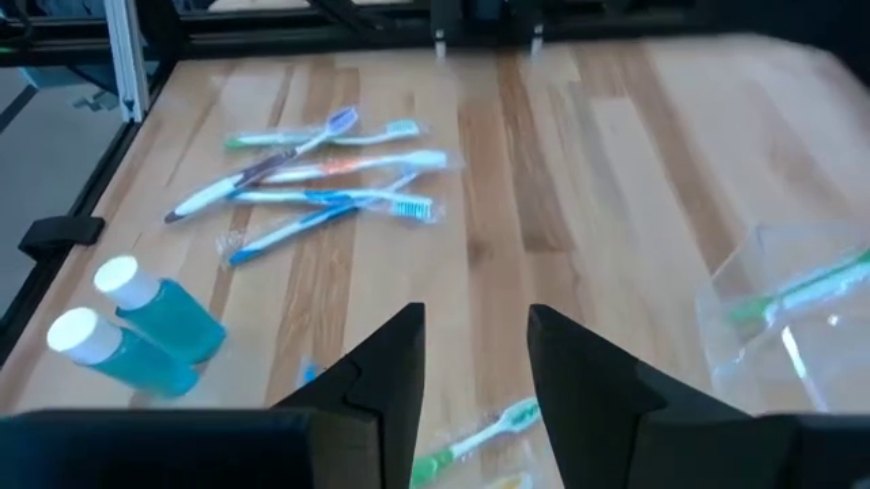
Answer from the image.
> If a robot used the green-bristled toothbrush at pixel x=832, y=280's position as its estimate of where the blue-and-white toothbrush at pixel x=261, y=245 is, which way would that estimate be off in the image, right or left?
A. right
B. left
A. right
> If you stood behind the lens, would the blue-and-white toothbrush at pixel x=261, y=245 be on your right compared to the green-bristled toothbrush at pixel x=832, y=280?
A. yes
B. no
B. no
